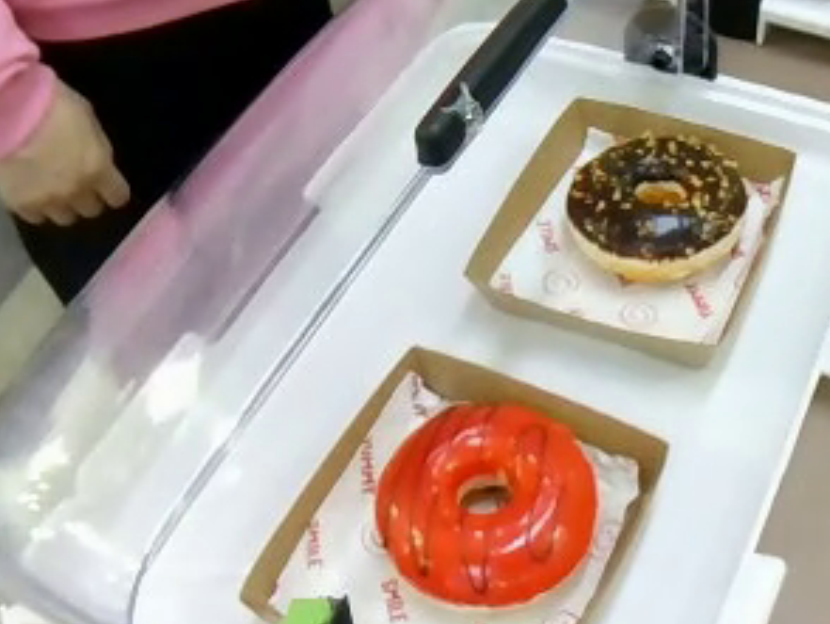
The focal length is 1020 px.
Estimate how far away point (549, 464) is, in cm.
41.9
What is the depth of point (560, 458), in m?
0.422
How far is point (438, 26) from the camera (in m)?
0.364
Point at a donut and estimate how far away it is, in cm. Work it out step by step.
Position in the image: (486, 495)
Opposite edges: (376, 505), (597, 505)
Size in the image = 597 − 376 = 221 px
Actual size ≈ 9.1 cm
Distance = focal length × actual size / size in the image = 1020 × 9.1 / 221 = 42.0 cm
